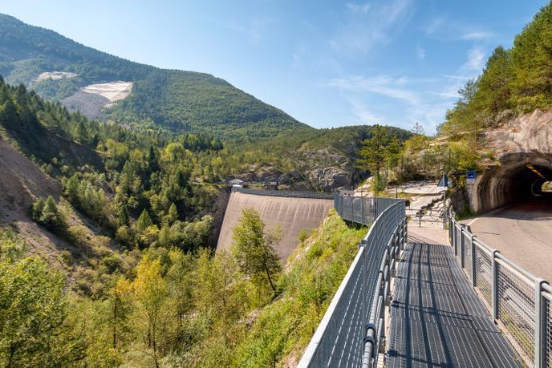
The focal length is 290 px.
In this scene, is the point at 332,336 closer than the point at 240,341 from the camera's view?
Yes

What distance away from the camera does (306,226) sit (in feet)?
118

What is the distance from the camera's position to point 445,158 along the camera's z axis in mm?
22036

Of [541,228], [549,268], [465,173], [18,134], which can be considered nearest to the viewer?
[549,268]

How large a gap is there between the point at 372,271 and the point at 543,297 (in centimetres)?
243

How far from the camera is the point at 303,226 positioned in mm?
36438

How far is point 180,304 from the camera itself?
28369 millimetres

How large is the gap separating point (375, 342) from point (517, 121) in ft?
80.0

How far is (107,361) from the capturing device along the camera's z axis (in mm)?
19014

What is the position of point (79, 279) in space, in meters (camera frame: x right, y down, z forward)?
(-25.94, 13.08, 45.50)

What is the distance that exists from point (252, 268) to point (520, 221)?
20622 mm

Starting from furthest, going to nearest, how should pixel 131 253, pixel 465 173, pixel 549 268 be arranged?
1. pixel 131 253
2. pixel 465 173
3. pixel 549 268

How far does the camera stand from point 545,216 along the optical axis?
17150mm

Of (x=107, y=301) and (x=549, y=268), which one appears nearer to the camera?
(x=549, y=268)

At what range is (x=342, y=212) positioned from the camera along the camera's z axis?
824 inches

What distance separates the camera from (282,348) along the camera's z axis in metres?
10.1

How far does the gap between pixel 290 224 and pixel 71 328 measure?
24.6 m

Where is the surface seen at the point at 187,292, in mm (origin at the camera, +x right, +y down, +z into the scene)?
(-8387, 10991, 31817)

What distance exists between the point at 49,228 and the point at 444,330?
61.9m

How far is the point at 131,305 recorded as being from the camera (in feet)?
95.7

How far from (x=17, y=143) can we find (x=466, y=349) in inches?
3857

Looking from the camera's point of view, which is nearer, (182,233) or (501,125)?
(501,125)

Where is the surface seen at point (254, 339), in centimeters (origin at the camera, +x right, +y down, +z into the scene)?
(-70, 687, 1336)
